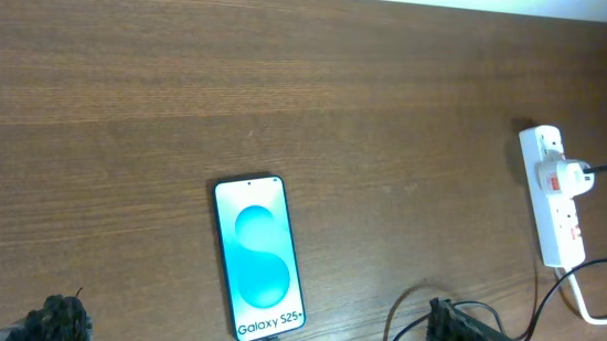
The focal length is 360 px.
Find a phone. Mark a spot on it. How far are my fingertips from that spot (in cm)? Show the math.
Where the fingertips would meet: at (260, 320), depth ~ 9.5 cm
Phone: at (262, 277), depth ~ 35.8 cm
Ahead = object depth - fingertip depth = 35.8 - 9.5 = 26.3 cm
Right of the fingertips ~ -0.1 cm
Down from the fingertips ~ 5.0 cm
Distance = sqrt(ahead**2 + right**2 + down**2) = sqrt(26.3**2 + (-0.1)**2 + 5.0**2) = 26.8 cm
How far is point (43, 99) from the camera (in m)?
0.317
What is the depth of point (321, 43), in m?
0.434
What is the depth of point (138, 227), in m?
0.332
